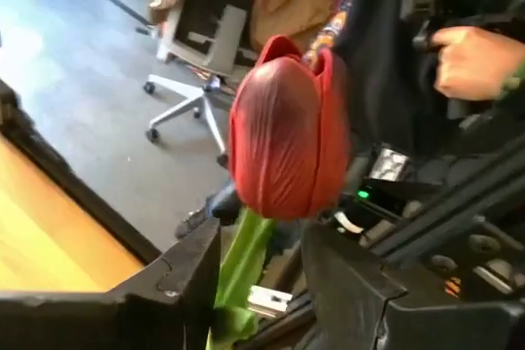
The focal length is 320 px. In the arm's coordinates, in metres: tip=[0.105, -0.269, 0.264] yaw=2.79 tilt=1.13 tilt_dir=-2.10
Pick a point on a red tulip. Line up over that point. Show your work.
Red tulip: pixel (290, 126)
Spot straight below the gripper: (255, 232)
Gap right in the image ≈ -0.006 m, after correcting for the viewing angle (in raw pixels, the point is right of the landing spot)
Gap up in the image ≈ 0.008 m
Image right, in the arm's axes = (cos(yaw), sin(yaw)) = (cos(2.79), sin(2.79)) = (-0.939, 0.344)
Image up, in the arm's axes = (-sin(yaw), cos(yaw)) = (-0.344, -0.939)
Move = gap right × image right + gap up × image up = -0.006 × (-0.939, 0.344) + 0.008 × (-0.344, -0.939) = (0.003, -0.010) m
Target = tip + move = (0.105, -0.269) + (0.003, -0.010) = (0.108, -0.279) m
Length of the move = √(0.003² + (-0.010)²) = 0.010 m
Lined up before moving (within 0.02 m)? 0.010 < 0.02, so yes
